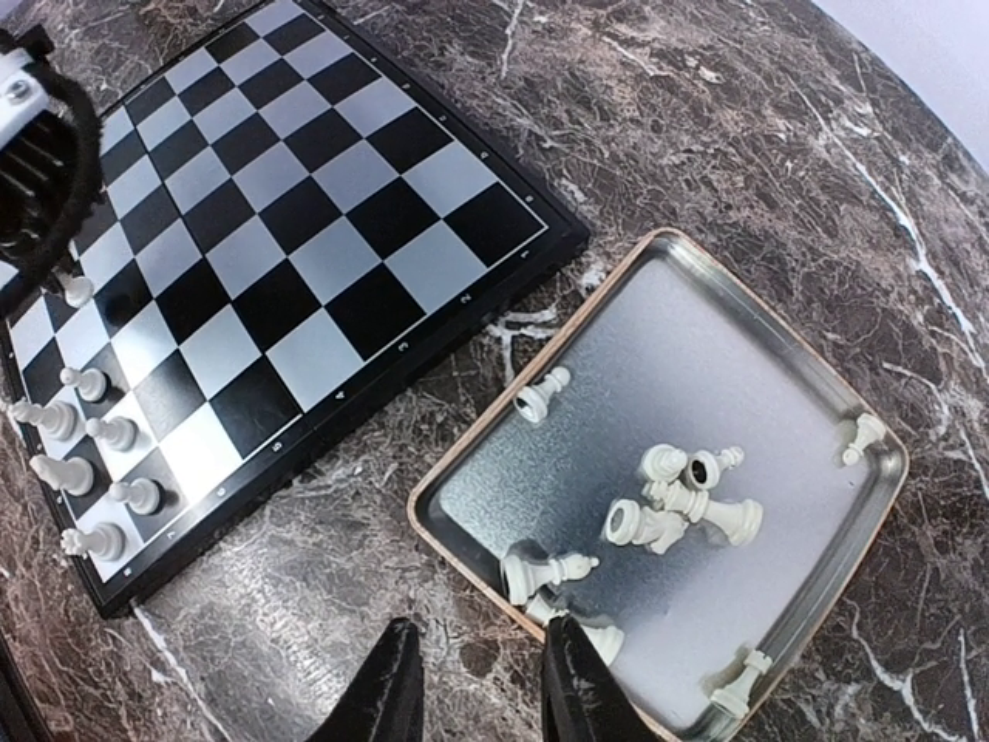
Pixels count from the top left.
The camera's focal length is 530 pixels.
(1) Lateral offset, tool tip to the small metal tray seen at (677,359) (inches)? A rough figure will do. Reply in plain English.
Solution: The left/right gap between the gripper fingers and the small metal tray seen at (677,359) measures 3 in right.
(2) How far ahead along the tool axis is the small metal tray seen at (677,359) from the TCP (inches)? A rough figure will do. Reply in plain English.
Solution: Along where the gripper points, the separation between its tips and the small metal tray seen at (677,359) is 5 in.
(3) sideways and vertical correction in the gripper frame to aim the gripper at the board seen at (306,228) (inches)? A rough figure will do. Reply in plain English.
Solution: Aligning the claw with the board seen at (306,228) in the gripper's own frame takes 3 in left and 2 in up.
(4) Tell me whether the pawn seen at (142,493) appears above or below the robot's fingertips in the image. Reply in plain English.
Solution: The pawn seen at (142,493) appears above the robot's fingertips in the image.
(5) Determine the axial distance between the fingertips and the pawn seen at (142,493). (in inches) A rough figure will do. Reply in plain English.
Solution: The approach-axis offset between the TCP and the pawn seen at (142,493) is 3 in.
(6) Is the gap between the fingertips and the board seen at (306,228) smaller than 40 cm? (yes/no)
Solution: Yes.
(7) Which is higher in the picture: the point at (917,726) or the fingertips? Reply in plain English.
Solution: In the picture, the fingertips appear higher than the point at (917,726).
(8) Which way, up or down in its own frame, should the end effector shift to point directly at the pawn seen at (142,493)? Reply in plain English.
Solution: To aim directly at the pawn seen at (142,493), the end effector must shift, in its own frame, down.
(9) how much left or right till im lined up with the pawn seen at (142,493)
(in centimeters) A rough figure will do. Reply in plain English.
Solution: To be in line with the pawn seen at (142,493), the fingertips should slide 14 cm left.
